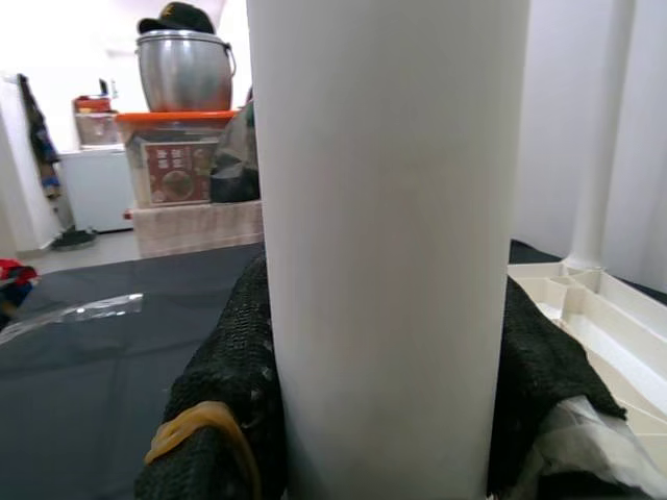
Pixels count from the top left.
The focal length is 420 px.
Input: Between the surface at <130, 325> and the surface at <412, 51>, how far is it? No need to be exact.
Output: Around 0.52 metres.
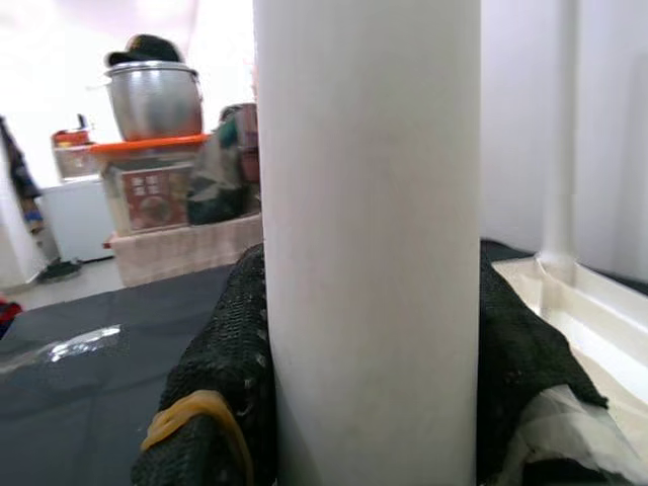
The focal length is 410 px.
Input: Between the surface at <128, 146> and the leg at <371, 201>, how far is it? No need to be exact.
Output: Around 1.22 metres.
